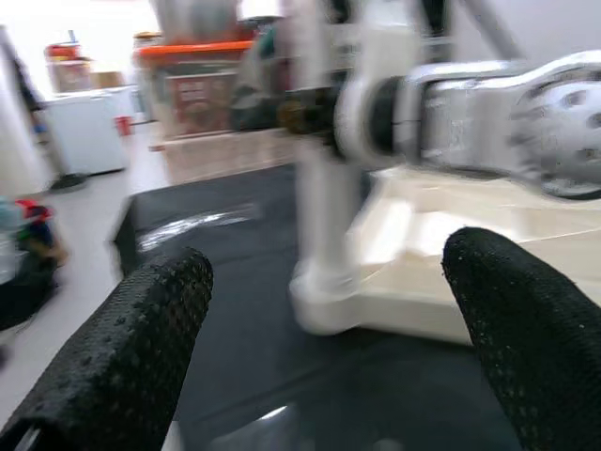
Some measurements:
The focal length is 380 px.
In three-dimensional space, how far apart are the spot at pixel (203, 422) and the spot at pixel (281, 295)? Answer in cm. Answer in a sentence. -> It's about 14.3 centimetres.
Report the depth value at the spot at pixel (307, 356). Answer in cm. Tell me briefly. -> Approximately 29.7 centimetres.
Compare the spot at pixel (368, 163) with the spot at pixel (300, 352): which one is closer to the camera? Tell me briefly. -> The spot at pixel (368, 163).
